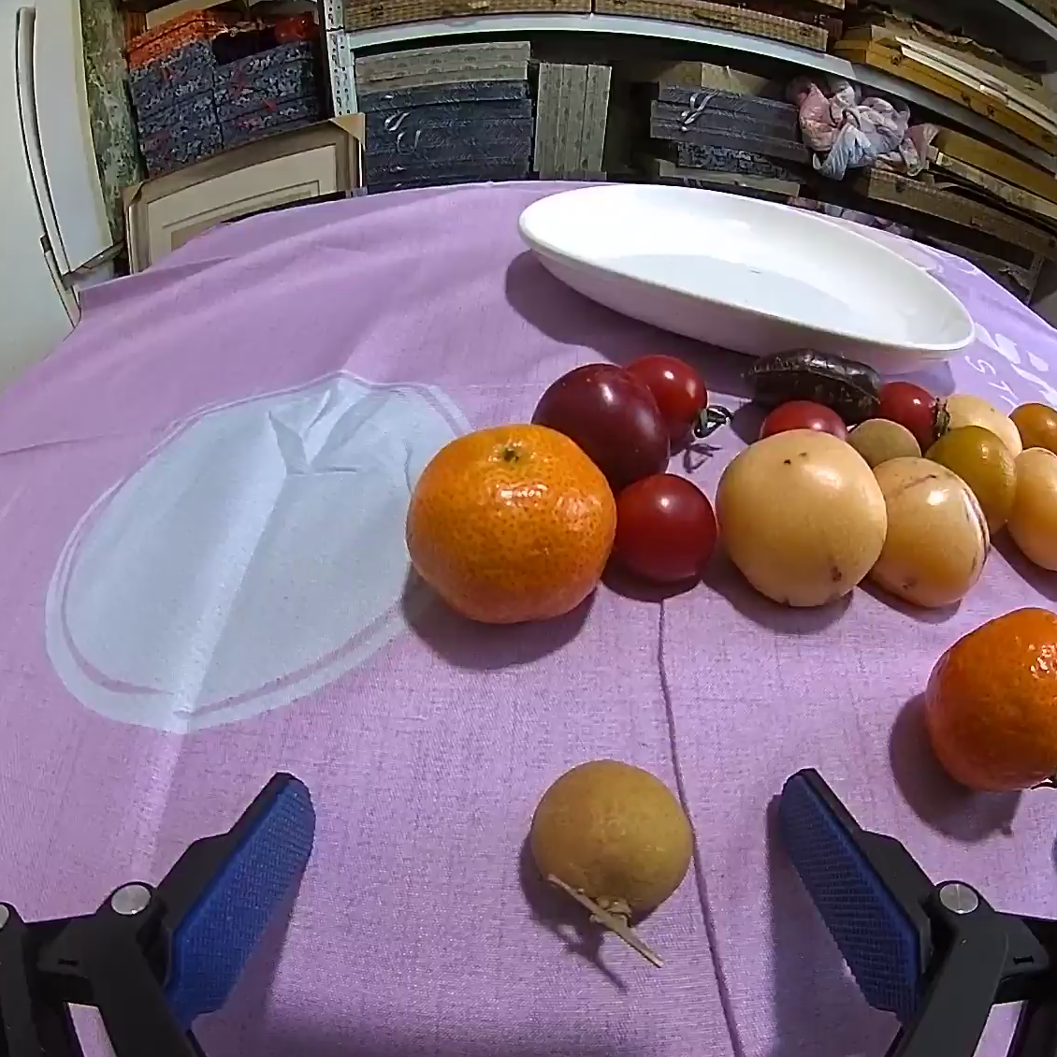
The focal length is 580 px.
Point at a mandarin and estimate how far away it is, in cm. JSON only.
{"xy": [511, 519], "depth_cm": 11.5}
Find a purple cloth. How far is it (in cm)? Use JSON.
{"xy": [428, 1025], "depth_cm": 8.7}
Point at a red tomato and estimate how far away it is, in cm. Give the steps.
Pixel: (667, 519)
Edge pixels: (663, 583), (668, 474)
Size in the image = sqrt((668 - 663)^2 + (583 - 474)^2) = 109 px
Real size ≈ 2.7 cm
Depth = focal length * real size / size in the image = 580 * 2.7 / 109 = 14.4 cm
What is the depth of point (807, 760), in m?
0.120
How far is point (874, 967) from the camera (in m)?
0.065
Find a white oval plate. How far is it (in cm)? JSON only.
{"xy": [740, 274], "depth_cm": 28.3}
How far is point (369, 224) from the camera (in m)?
0.300
